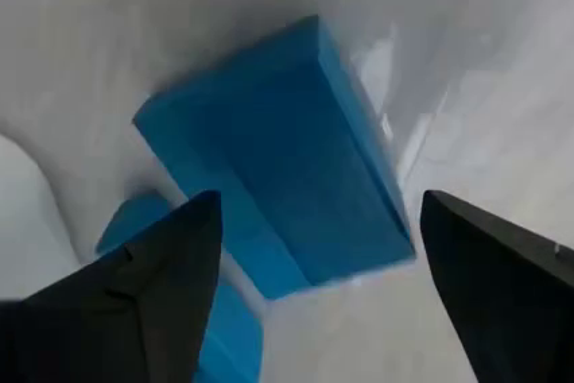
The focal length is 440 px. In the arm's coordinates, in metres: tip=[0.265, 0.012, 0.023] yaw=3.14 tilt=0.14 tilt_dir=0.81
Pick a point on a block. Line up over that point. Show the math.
Block: pixel (275, 161)
Spot straight below the gripper: (318, 207)
Offset right in the picture ≈ -0.011 m
Offset up in the picture ≈ 0.013 m
Picture right, in the arm's axes = (cos(yaw), sin(yaw)) = (cos(3.14), sin(3.14)) = (-1.000, 0.002)
Picture up, in the arm's axes = (-sin(yaw), cos(yaw)) = (-0.002, -1.000)
Move = offset right · picture right + offset up · picture up = -0.011 · (-1.000, 0.002) + 0.013 · (-0.002, -1.000) = (0.011, -0.013) m
New position = tip + move = (0.265, 0.012) + (0.011, -0.013) = (0.276, -0.001) m
Distance to move = √(0.011² + (-0.013)²) = 0.017 m
Lined up before the move (within 0.02 m)? 0.017 < 0.02, so yes
